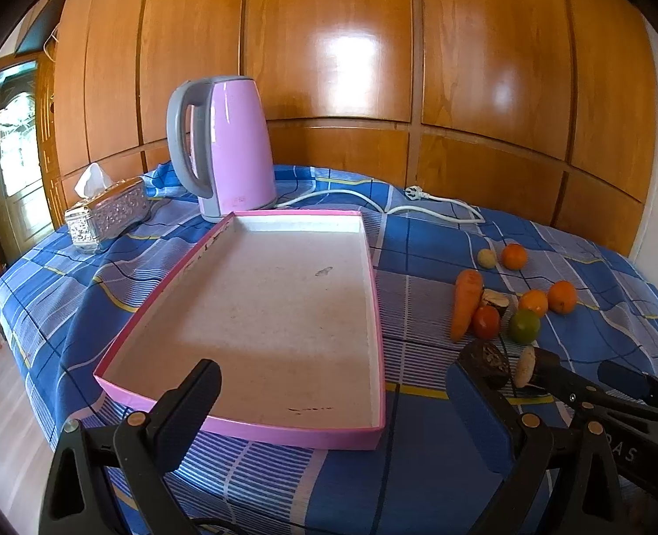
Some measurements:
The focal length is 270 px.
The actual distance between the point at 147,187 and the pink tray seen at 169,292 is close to 64 centimeters.
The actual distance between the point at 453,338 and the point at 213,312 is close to 21 centimeters.
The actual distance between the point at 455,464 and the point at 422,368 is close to 8 centimeters.
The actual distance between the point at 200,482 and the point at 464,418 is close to 14 centimeters.
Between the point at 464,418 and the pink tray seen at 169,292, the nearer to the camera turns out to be the point at 464,418.
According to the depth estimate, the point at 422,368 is 18 centimeters from the camera.
